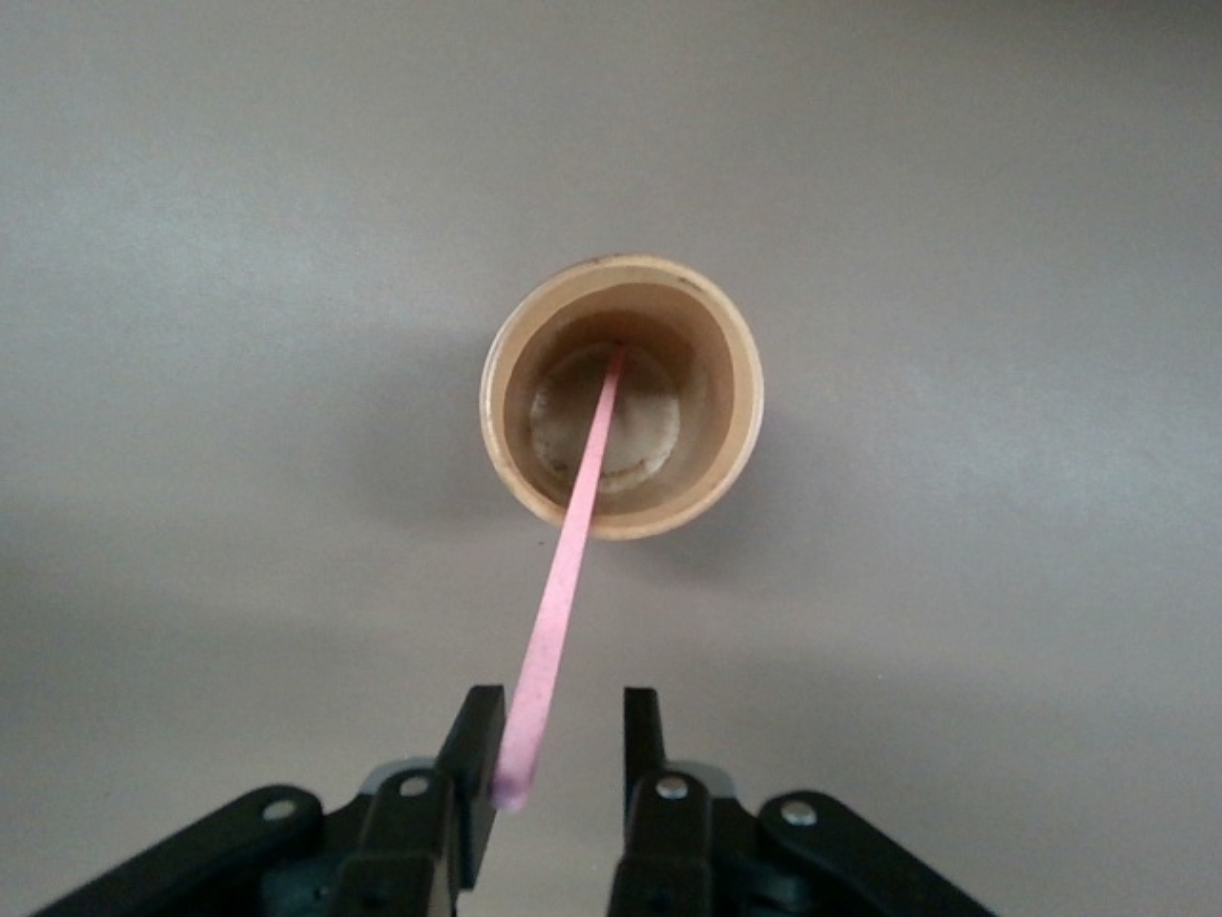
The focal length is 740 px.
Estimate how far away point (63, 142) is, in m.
0.32
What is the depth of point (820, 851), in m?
0.10
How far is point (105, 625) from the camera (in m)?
0.32
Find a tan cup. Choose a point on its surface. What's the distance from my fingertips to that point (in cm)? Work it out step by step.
Where the fingertips would meet: pixel (567, 730), depth ≈ 16.4 cm
Tan cup: pixel (690, 405), depth ≈ 30.5 cm
Ahead = object depth - fingertip depth = 30.5 - 16.4 = 14.1 cm
Right of the fingertips ≈ 4.1 cm
Down from the fingertips ≈ -8.3 cm
Distance = √(ahead² + right² + down²) = √(14.1² + 4.1² + (-8.3)²) = 16.9 cm
